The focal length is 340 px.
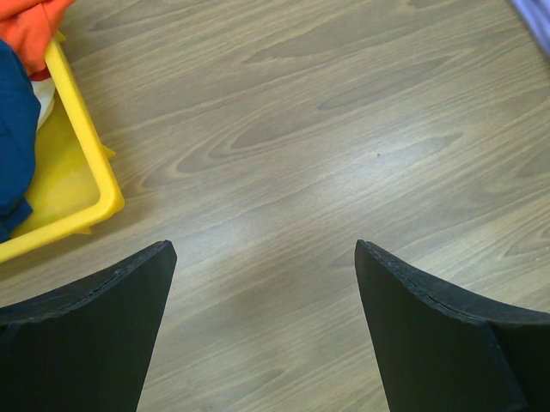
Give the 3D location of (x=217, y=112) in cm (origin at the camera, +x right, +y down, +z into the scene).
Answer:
(-5.9, -9.8, 33.2)

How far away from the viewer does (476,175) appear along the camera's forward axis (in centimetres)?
34.0

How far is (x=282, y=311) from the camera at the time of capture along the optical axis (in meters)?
0.31

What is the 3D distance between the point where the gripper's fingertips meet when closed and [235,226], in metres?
0.17

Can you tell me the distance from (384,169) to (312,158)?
7.3 centimetres

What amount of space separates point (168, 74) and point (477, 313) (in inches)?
13.48

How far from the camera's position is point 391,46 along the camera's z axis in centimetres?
35.1

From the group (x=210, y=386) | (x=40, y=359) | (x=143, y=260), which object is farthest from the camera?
(x=210, y=386)

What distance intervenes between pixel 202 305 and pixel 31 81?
0.793ft

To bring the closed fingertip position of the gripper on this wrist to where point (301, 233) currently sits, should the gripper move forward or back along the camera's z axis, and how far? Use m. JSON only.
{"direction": "forward", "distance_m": 0.174}

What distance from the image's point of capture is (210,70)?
13.21 inches

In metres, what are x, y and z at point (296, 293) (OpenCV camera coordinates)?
(0.018, 0.078, 0.317)

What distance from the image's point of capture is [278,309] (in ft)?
1.03

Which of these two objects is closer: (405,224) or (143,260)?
(143,260)

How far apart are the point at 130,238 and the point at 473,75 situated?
387 mm

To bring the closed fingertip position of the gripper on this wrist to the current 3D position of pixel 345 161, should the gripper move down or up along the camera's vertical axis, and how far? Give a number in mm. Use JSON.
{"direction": "up", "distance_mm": 65}

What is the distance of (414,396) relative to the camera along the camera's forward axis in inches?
3.48

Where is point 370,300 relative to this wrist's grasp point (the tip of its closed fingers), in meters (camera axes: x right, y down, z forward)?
(0.041, 0.018, -0.022)

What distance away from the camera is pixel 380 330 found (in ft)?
0.38

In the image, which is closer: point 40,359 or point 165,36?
point 40,359

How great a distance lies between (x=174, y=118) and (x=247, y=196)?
10.5cm

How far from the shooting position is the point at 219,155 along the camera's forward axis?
0.33 metres

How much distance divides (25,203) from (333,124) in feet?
0.97

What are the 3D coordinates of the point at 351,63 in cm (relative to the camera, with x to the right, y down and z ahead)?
(7.6, -15.2, 34.6)

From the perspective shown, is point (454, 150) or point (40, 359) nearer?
point (40, 359)

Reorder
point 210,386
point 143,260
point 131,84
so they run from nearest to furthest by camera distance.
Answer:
point 143,260, point 210,386, point 131,84

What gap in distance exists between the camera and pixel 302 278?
319 mm
